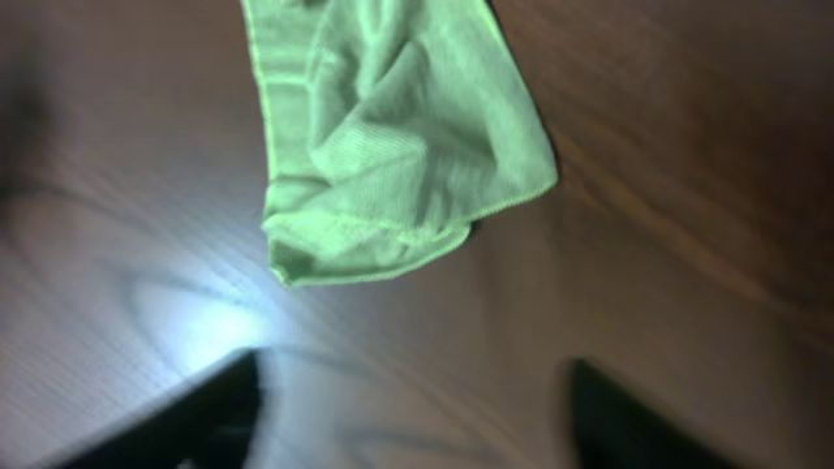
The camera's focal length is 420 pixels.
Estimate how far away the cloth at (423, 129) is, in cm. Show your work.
Actual span ≈ 18.5 cm
Endpoints: (266, 144), (540, 119)
Span in pixels = √((540 − 266)² + (144 − 119)²) = 275 px
Depth = focal length × actual span / span in pixels = 420 × 18.5 / 275 = 28.3 cm
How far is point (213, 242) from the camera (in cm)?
29.2
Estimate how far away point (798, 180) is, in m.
0.283
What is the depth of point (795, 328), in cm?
28.3
